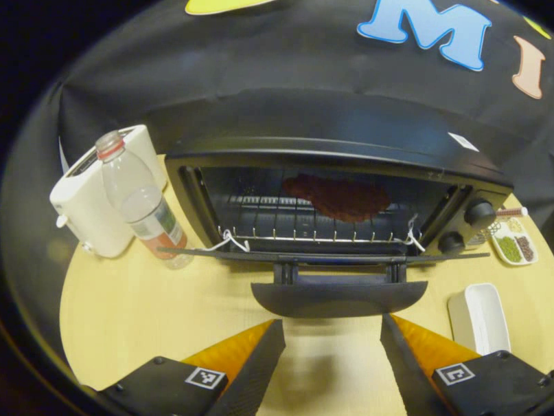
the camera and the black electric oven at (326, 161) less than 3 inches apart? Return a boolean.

false

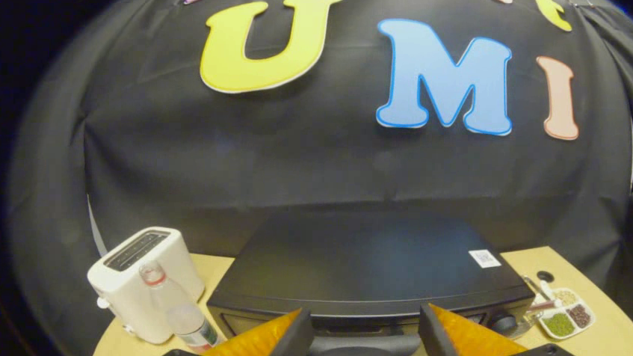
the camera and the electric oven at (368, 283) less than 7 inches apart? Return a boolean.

false

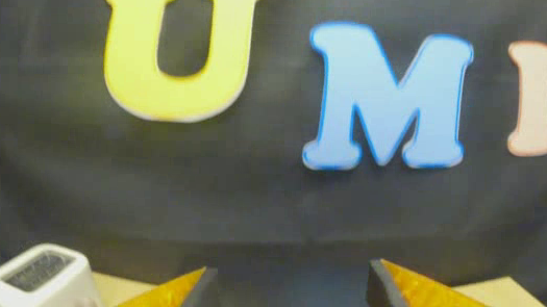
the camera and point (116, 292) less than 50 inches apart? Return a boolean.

true

